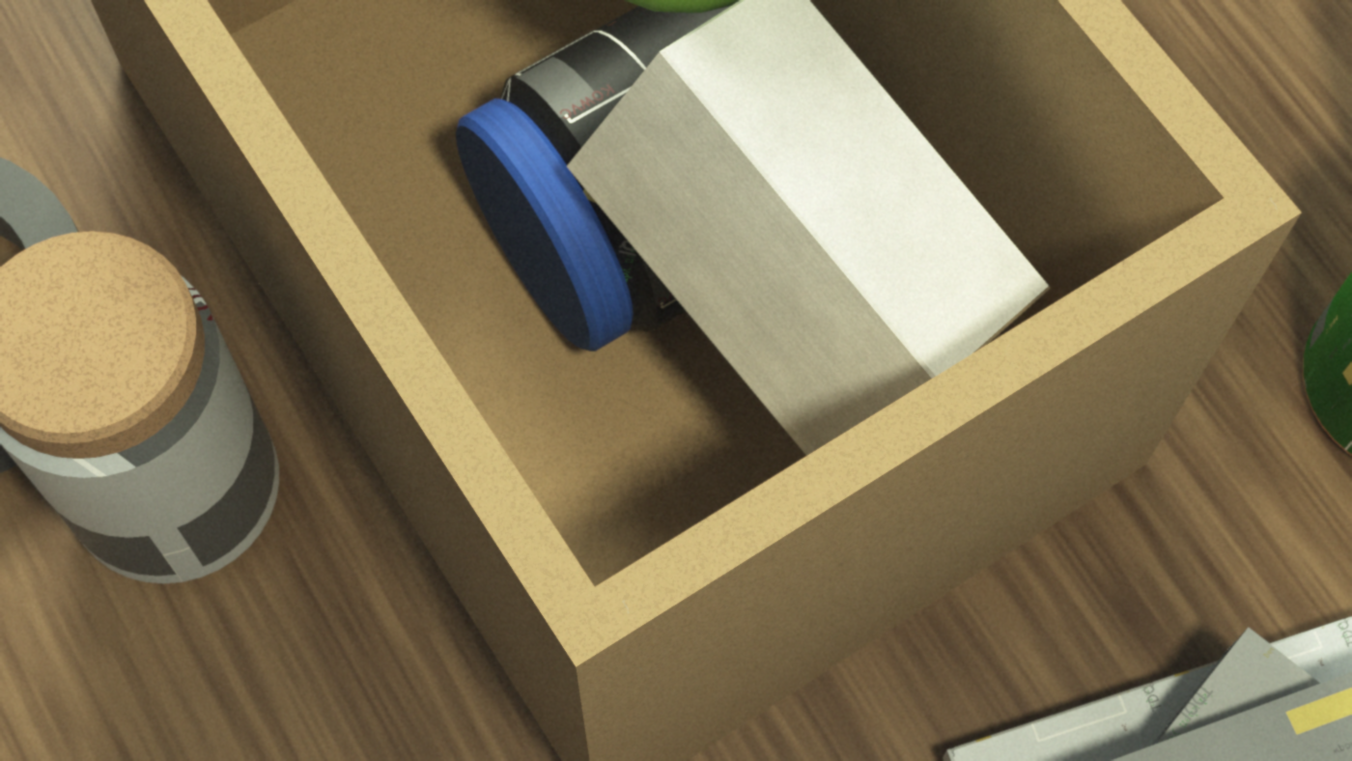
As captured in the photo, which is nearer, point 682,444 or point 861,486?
point 861,486

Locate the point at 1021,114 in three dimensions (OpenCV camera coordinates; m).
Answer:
(0.093, -0.072, 0.563)

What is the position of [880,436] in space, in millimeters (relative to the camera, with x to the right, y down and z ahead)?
(46, 12, 467)

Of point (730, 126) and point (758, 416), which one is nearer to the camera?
point (730, 126)

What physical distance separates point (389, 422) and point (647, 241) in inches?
3.38

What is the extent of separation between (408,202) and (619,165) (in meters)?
0.146

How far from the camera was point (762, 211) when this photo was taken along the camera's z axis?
1.708 feet

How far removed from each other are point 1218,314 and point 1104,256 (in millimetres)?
45

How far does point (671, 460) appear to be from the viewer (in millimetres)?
642

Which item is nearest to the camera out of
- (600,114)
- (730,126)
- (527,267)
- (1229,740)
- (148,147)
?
(730,126)

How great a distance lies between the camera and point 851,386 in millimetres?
533

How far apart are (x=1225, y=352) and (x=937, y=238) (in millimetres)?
172

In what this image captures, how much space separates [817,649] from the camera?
585mm

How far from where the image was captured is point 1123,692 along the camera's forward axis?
0.598m

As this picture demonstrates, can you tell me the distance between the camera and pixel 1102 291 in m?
0.481

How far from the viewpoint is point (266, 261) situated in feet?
1.966

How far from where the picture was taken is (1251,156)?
1.623ft
